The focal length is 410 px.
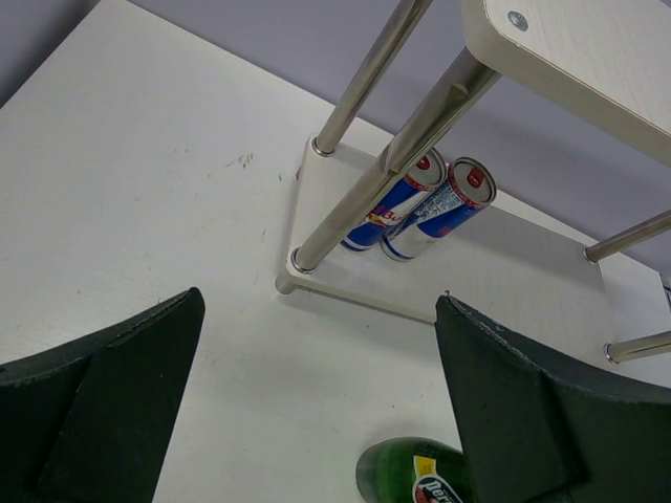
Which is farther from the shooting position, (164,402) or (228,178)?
(228,178)

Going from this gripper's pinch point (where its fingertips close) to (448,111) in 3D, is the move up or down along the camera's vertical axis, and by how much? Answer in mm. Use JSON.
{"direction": "up", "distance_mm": 100}

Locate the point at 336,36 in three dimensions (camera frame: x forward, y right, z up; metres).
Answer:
(0.545, 0.003, 0.292)

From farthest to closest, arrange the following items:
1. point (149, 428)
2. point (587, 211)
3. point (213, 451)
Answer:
point (587, 211), point (213, 451), point (149, 428)

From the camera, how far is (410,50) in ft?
1.783

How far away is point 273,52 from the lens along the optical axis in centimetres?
58.0

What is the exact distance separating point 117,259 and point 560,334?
0.539 metres

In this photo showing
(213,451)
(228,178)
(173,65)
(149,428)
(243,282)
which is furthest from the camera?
(173,65)

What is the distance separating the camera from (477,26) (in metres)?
0.191

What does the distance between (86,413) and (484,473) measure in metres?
0.092

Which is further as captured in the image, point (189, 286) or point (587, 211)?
point (587, 211)

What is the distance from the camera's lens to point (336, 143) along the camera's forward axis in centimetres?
49.1

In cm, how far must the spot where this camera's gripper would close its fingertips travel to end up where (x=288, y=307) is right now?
31.6

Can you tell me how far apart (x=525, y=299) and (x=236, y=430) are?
1.284ft

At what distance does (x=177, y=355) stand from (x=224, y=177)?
39.7 centimetres

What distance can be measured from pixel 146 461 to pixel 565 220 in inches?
32.25

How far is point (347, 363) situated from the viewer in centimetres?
46.2

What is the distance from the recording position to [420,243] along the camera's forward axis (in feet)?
1.454

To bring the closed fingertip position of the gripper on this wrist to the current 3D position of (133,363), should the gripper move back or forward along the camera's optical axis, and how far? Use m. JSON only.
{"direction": "back", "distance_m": 0.049}

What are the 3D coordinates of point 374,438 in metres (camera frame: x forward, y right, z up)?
(0.438, 0.044, -0.198)

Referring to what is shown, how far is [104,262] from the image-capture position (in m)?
0.397

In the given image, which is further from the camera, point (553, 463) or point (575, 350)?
point (575, 350)

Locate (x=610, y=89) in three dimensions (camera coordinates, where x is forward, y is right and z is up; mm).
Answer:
(211, 144, 86)

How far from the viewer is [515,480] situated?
3.32 inches

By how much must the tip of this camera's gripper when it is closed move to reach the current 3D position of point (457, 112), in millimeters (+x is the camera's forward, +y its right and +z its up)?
(88, 78, 100)

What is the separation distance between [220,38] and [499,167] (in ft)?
1.548

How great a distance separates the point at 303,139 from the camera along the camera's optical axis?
22.58 inches
